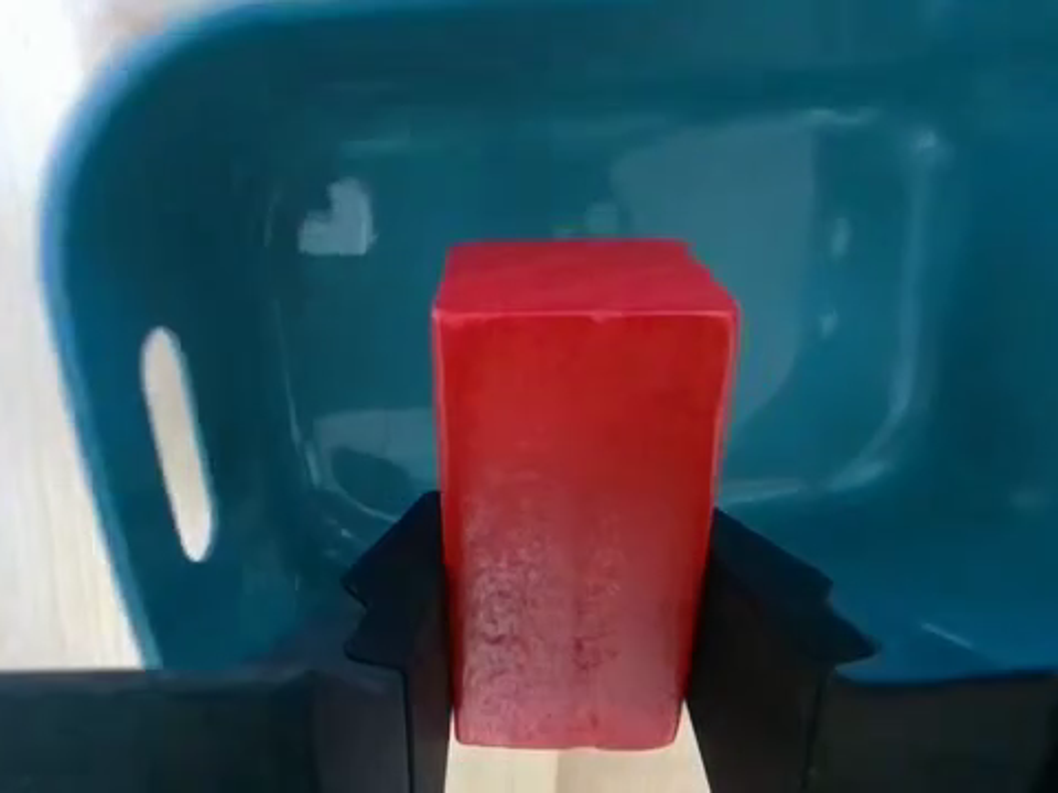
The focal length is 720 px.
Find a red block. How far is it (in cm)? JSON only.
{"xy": [580, 327], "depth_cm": 6.8}
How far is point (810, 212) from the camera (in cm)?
18.0
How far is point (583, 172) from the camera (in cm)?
17.5
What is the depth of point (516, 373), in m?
0.071
